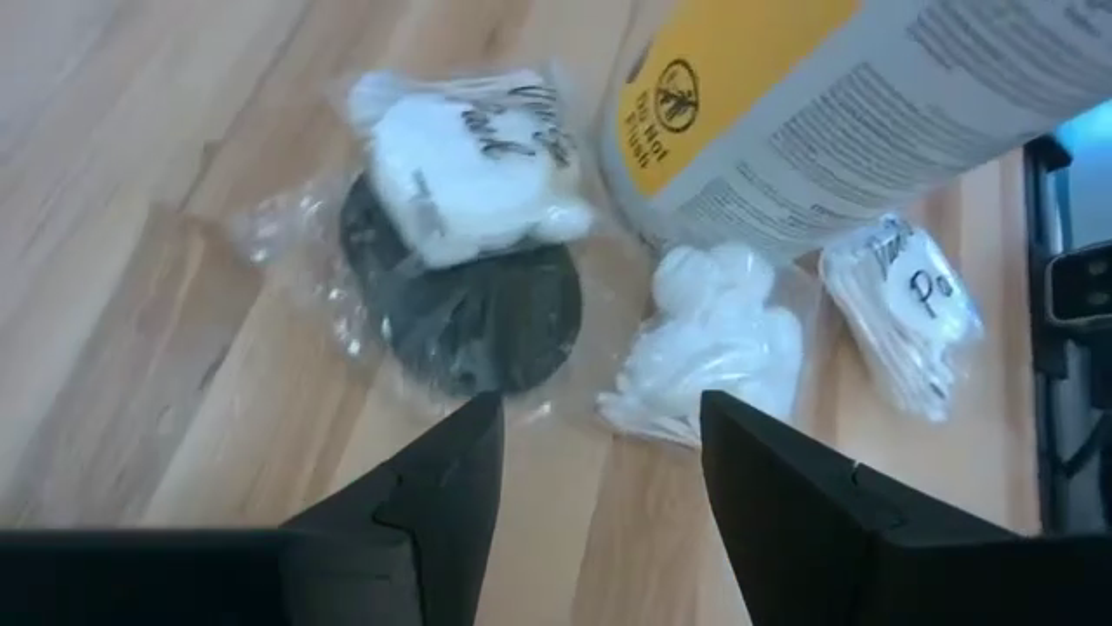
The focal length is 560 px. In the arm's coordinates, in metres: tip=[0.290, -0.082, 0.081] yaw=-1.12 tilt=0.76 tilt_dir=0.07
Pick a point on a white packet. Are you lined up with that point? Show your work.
White packet: pixel (463, 157)
Where the gripper would land if lowered straight down: (499, 462)
Error right in the image ≈ -0.024 m
Error up in the image ≈ 0.091 m
Image right, in the arm's axes = (cos(yaw), sin(yaw)) = (cos(-1.12), sin(-1.12)) = (0.436, -0.900)
Image up, in the arm's axes = (-sin(yaw), cos(yaw)) = (0.900, 0.436)
Move = error right × image right + error up × image up = -0.024 × (0.436, -0.900) + 0.091 × (0.900, 0.436) = (0.071, 0.061) m
Goal = tip + move = (0.290, -0.082) + (0.071, 0.061) = (0.361, -0.021) m
Length of the move = √(0.071² + 0.061²) = 0.094 m
Lined up (within 0.02 m)? 0.094 ≥ 0.02, so no
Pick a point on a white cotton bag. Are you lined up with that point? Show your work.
White cotton bag: pixel (713, 339)
Where the gripper would land if lowered straight down: (499, 462)
Error right in the image ≈ 0.066 m
Error up in the image ≈ 0.039 m
Image right, in the arm's axes = (cos(yaw), sin(yaw)) = (cos(-1.12), sin(-1.12)) = (0.436, -0.900)
Image up, in the arm's axes = (-sin(yaw), cos(yaw)) = (0.900, 0.436)
Move = error right × image right + error up × image up = 0.066 × (0.436, -0.900) + 0.039 × (0.900, 0.436) = (0.064, -0.042) m
Goal = tip + move = (0.290, -0.082) + (0.064, -0.042) = (0.354, -0.124) m
Length of the move = √(0.064² + (-0.042)²) = 0.077 m
Lined up (within 0.02 m)? 0.077 ≥ 0.02, so no
